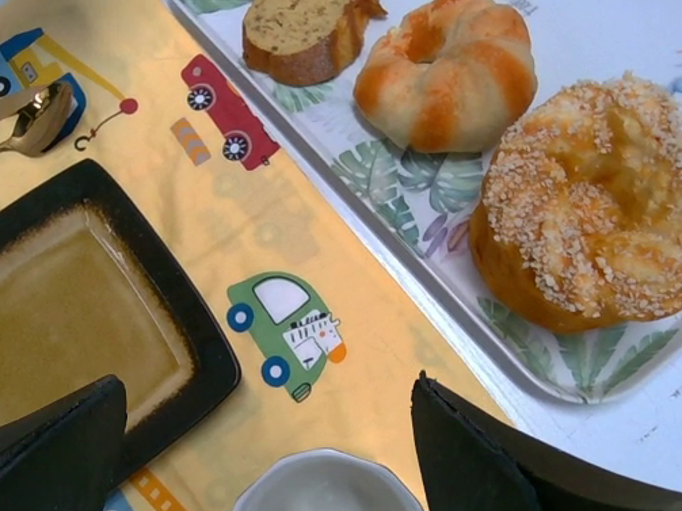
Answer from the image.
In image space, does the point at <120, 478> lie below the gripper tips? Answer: Yes.
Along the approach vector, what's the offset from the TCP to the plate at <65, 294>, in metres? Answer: 0.162 m.
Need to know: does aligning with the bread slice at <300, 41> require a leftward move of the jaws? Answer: No.
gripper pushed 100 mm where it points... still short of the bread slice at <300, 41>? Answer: Yes.
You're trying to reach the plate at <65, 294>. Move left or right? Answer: Left.
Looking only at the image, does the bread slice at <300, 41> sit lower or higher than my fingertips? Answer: Higher.
